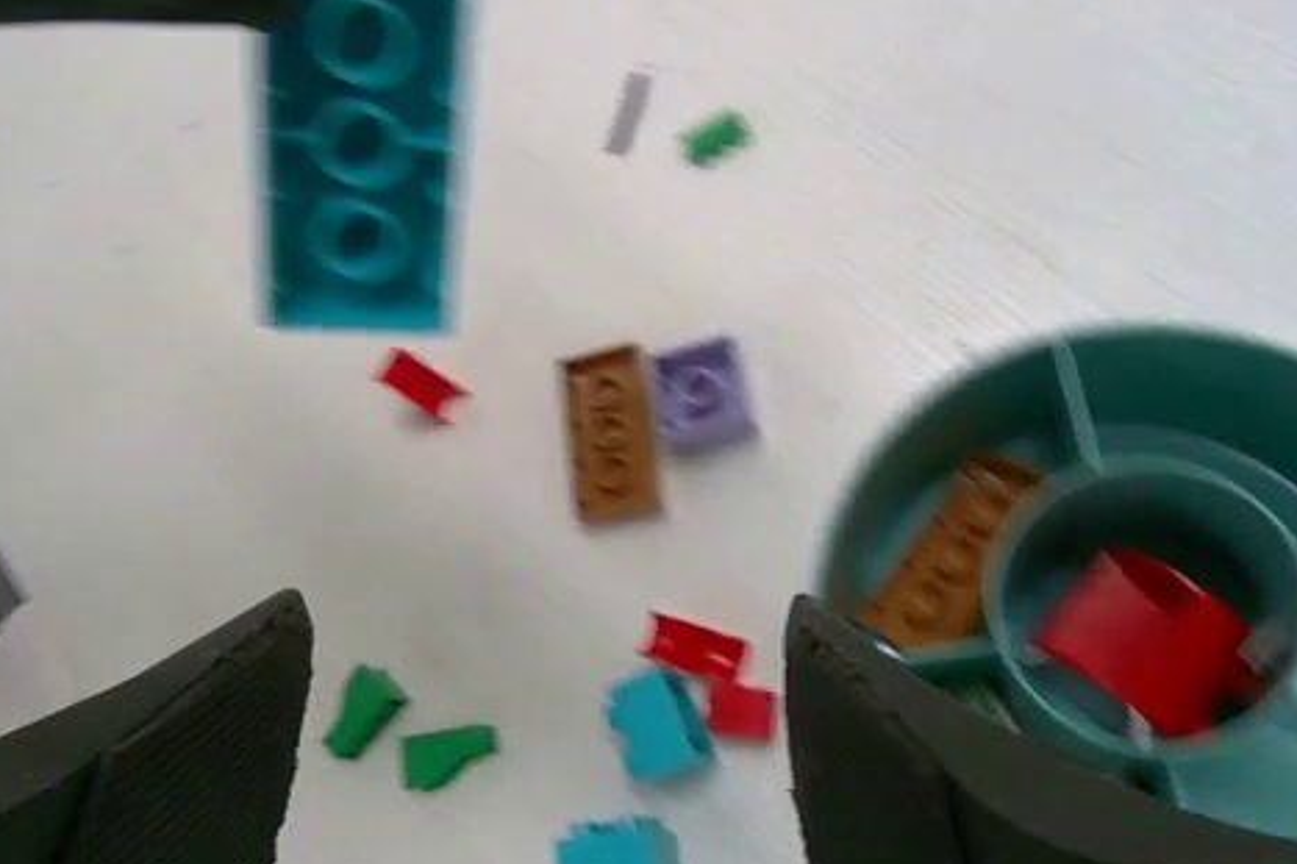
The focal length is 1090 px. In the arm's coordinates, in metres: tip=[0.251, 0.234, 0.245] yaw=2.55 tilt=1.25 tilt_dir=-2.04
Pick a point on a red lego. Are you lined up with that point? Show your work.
Red lego: pixel (684, 645)
Going straight down, the gripper lands at: (817, 772)
Gap right in the picture ≈ -0.041 m
Gap up in the picture ≈ 0.043 m
Picture right, in the arm's axes = (cos(yaw), sin(yaw)) = (cos(2.55), sin(2.55)) = (-0.830, 0.558)
Picture up, in the arm's axes = (-sin(yaw), cos(yaw)) = (-0.558, -0.830)
Move = gap right × picture right + gap up × picture up = -0.041 × (-0.830, 0.558) + 0.043 × (-0.558, -0.830) = (0.010, -0.059) m
New position = tip + move = (0.251, 0.234) + (0.010, -0.059) = (0.261, 0.175) m
Length of the move = √(0.010² + (-0.059)²) = 0.060 m
Lined up (within 0.02 m)? 0.060 ≥ 0.02, so no
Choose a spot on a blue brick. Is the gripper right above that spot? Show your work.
Blue brick: pixel (362, 70)
Going straight down, the gripper lands at: (817, 772)
Gap right in the picture ≈ -0.023 m
Gap up in the picture ≈ 0.082 m
Picture right, in the arm's axes = (cos(yaw), sin(yaw)) = (cos(2.55), sin(2.55)) = (-0.830, 0.558)
Picture up, in the arm's axes = (-sin(yaw), cos(yaw)) = (-0.558, -0.830)
Move = gap right × picture right + gap up × picture up = -0.023 × (-0.830, 0.558) + 0.082 × (-0.558, -0.830) = (-0.027, -0.081) m
New position = tip + move = (0.251, 0.234) + (-0.027, -0.081) = (0.224, 0.153) m
Length of the move = √((-0.027)² + (-0.081)²) = 0.085 m
Lined up (within 0.02 m)? 0.085 ≥ 0.02, so no
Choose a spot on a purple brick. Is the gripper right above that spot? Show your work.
Purple brick: pixel (704, 395)
Going straight down, the gripper lands at: (817, 772)
Gap right in the picture ≈ -0.030 m
Gap up in the picture ≈ 0.131 m
Picture right, in the arm's axes = (cos(yaw), sin(yaw)) = (cos(2.55), sin(2.55)) = (-0.830, 0.558)
Picture up, in the arm's axes = (-sin(yaw), cos(yaw)) = (-0.558, -0.830)
Move = gap right × picture right + gap up × picture up = -0.030 × (-0.830, 0.558) + 0.131 × (-0.558, -0.830) = (-0.048, -0.125) m
New position = tip + move = (0.251, 0.234) + (-0.048, -0.125) = (0.203, 0.109) m
Length of the move = √((-0.048)² + (-0.125)²) = 0.134 m
Lined up (within 0.02 m)? 0.134 ≥ 0.02, so no
